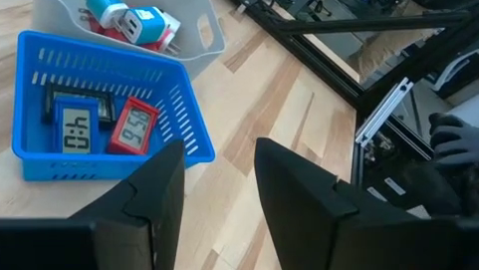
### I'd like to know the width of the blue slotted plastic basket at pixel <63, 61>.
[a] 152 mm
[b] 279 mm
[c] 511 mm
a

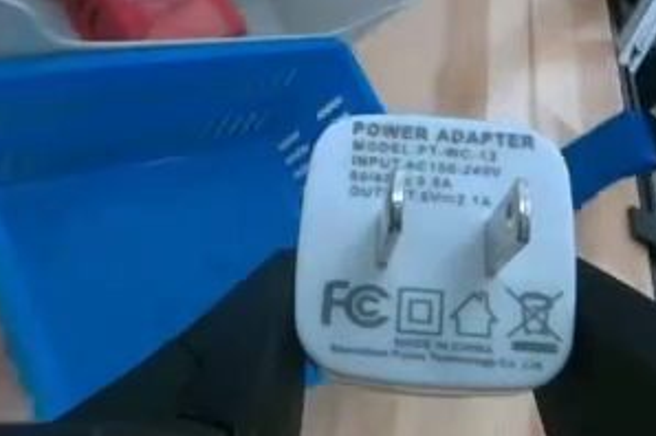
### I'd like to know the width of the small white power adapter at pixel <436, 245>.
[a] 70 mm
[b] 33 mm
b

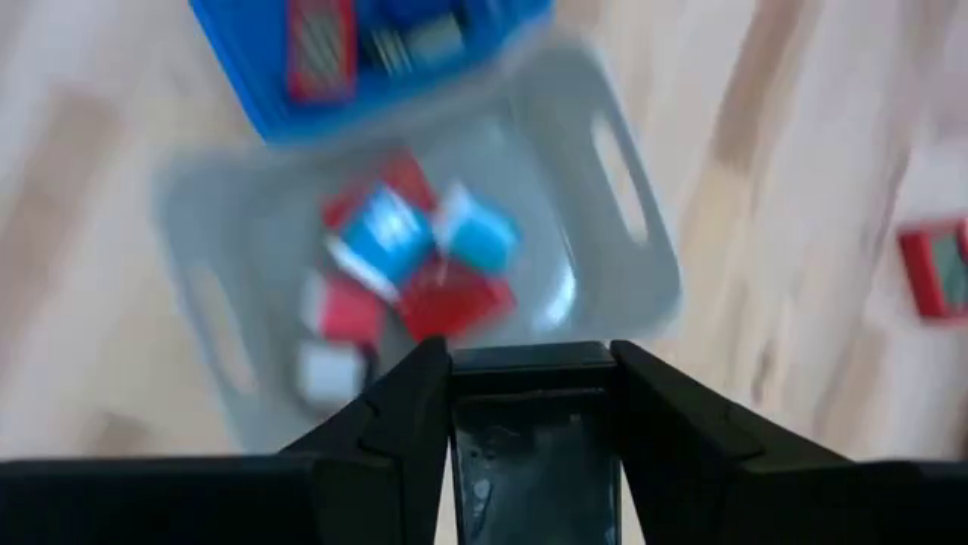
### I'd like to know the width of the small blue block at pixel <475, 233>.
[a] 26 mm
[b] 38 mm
b

